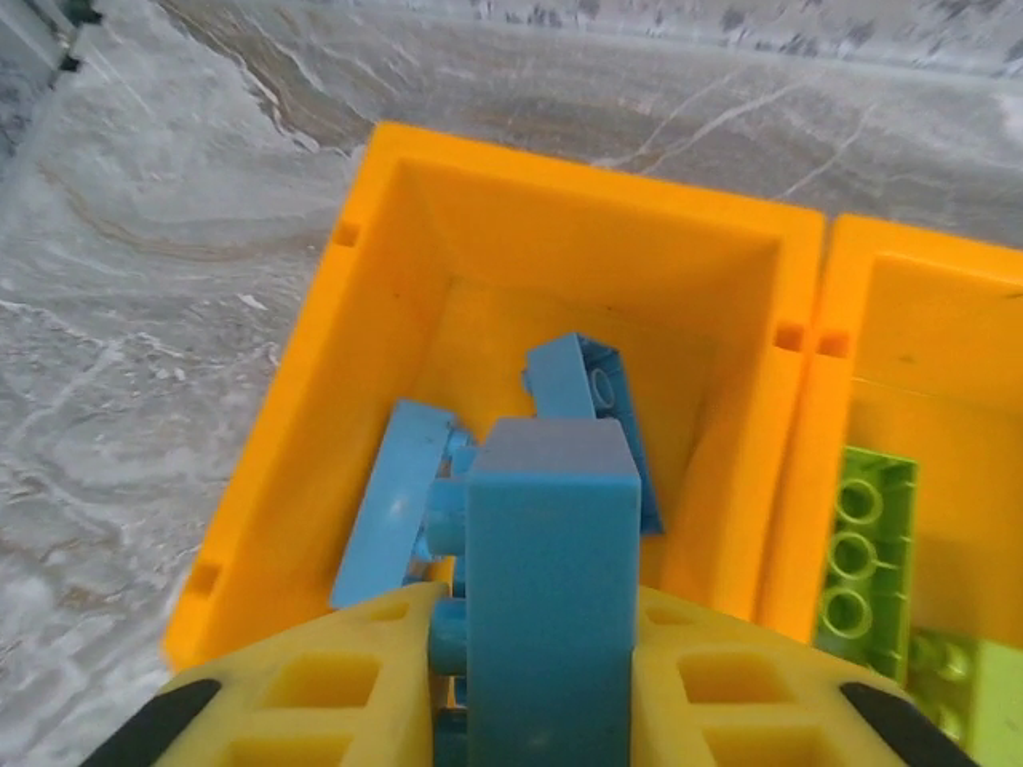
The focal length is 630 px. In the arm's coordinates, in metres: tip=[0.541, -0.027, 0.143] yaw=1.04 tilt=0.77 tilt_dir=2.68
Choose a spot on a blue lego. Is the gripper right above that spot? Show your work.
Blue lego: pixel (552, 577)
Going straight down, the gripper lands at: (528, 620)
Error right in the picture ≈ 0.004 m
Error up in the picture ≈ 0.005 m
Picture right, in the arm's axes = (cos(yaw), sin(yaw)) = (cos(1.04), sin(1.04)) = (0.506, 0.862)
Picture up, in the arm's axes = (-sin(yaw), cos(yaw)) = (-0.862, 0.506)
Move = error right × picture right + error up × picture up = 0.004 × (0.506, 0.862) + 0.005 × (-0.862, 0.506) = (-0.002, 0.006) m
Target = tip + move = (0.541, -0.027) + (-0.002, 0.006) = (0.539, -0.021) m
Length of the move = √((-0.002)² + 0.006²) = 0.006 m
Lined up (within 0.02 m)? 0.006 < 0.02, so yes
